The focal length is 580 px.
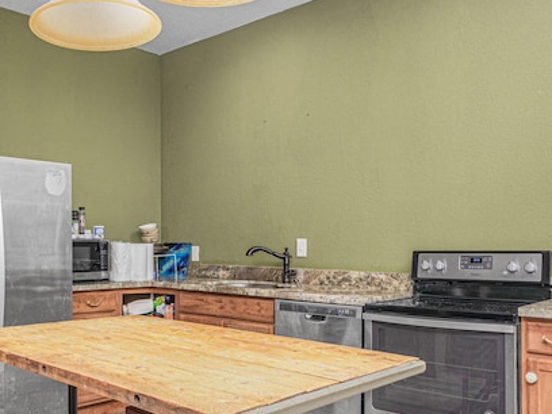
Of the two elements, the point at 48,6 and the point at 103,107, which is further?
the point at 103,107

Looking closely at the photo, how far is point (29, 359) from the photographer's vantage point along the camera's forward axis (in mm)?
1607

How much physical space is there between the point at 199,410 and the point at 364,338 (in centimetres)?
201

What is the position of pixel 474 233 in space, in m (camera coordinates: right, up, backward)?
(1.08, -0.15, -3.34)

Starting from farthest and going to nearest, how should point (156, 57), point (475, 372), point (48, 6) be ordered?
point (156, 57)
point (475, 372)
point (48, 6)

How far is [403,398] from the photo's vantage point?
9.41 ft

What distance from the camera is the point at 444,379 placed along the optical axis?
9.04 feet

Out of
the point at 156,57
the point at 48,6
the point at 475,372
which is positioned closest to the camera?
the point at 48,6

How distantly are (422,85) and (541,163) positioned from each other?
2.69 feet

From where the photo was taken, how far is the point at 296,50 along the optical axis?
4206 millimetres

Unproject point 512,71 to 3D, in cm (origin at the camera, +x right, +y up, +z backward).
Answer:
(124, 71, -327)

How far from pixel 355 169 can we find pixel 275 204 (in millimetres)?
705

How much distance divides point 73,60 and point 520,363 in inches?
146

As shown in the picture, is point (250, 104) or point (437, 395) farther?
point (250, 104)

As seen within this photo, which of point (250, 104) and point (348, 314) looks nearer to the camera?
point (348, 314)

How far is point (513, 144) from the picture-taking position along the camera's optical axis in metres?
3.24

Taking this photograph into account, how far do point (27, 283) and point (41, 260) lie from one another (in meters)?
0.16

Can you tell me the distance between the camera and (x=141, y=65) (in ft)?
16.4

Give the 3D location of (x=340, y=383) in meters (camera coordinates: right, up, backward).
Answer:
(0.15, -0.42, -1.40)

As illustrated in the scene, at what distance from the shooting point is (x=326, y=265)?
13.0 feet

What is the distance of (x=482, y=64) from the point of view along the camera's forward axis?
3.37 meters

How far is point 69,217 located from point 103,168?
1.18 m

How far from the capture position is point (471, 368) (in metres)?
2.68
